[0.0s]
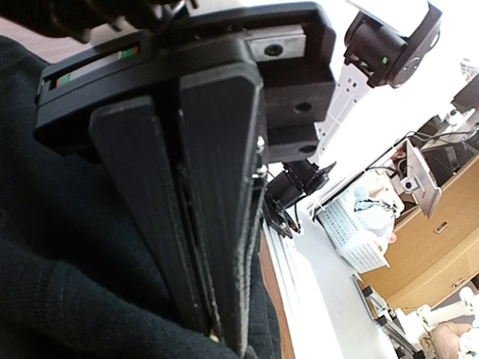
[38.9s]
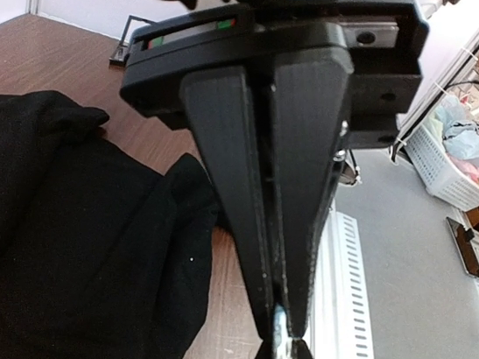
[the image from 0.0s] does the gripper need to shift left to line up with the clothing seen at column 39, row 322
Yes.
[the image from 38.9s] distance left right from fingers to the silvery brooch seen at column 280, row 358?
It's 0.1 centimeters left.
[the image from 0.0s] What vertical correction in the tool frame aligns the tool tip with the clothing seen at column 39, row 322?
Roughly 4.1 centimeters up.
